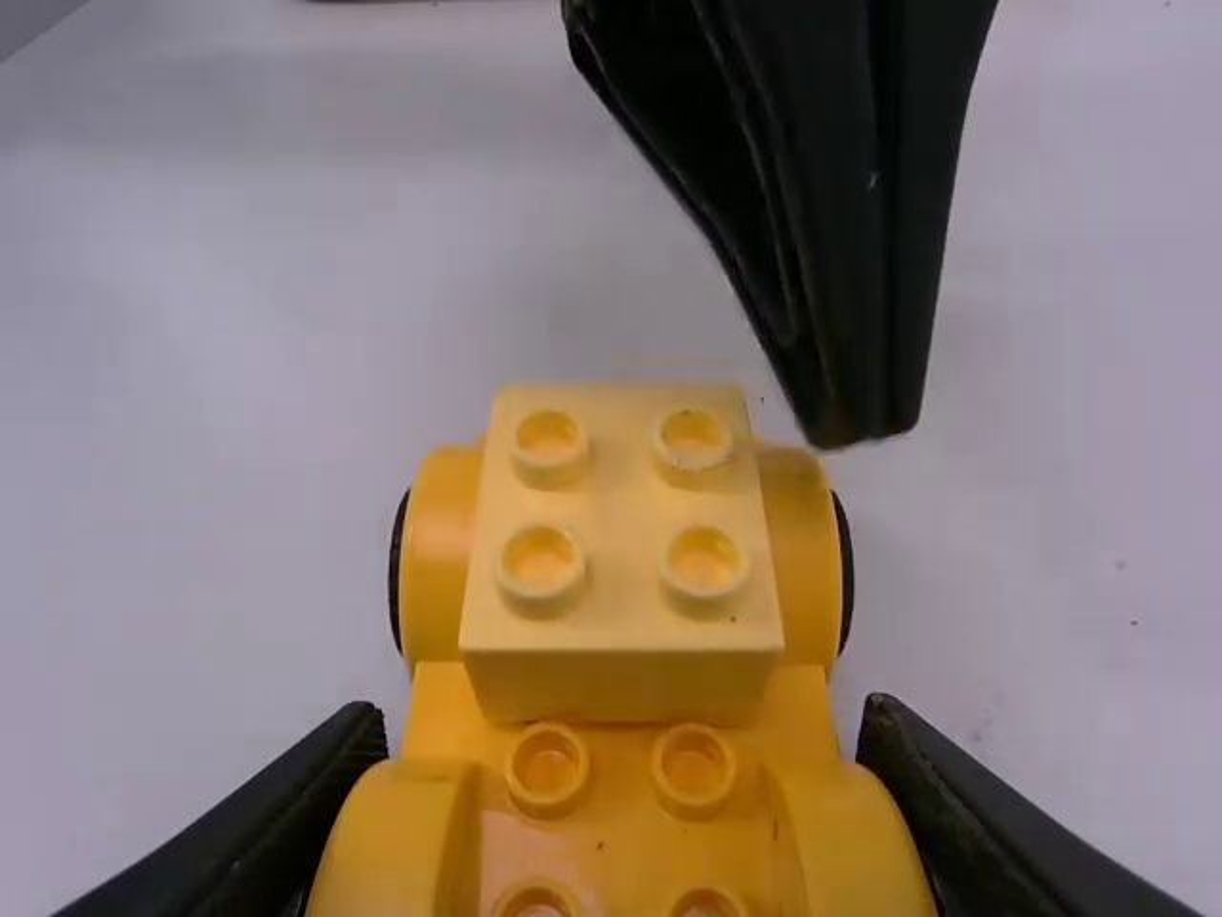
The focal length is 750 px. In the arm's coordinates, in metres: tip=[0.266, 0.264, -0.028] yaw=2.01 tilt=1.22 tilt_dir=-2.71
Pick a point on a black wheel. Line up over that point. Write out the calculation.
Black wheel: at (846, 581)
Going straight down, the gripper lands at: (618, 742)
Offset right in the image ~ 0.031 m
Offset up in the image ~ 0.017 m
Image right, in the arm's axes = (cos(yaw), sin(yaw)) = (cos(2.01), sin(2.01)) = (-0.425, 0.905)
Image up, in the arm's axes = (-sin(yaw), cos(yaw)) = (-0.905, -0.425)
Move = offset right * image right + offset up * image up = 0.031 * (-0.425, 0.905) + 0.017 * (-0.905, -0.425) = (-0.029, 0.021) m
New position = tip + move = (0.266, 0.264) + (-0.029, 0.021) = (0.237, 0.285) m
Distance to move = sqrt((-0.029)**2 + 0.021**2) = 0.036 m
Lined up already (within 0.02 m)? 0.036 >= 0.02, so no
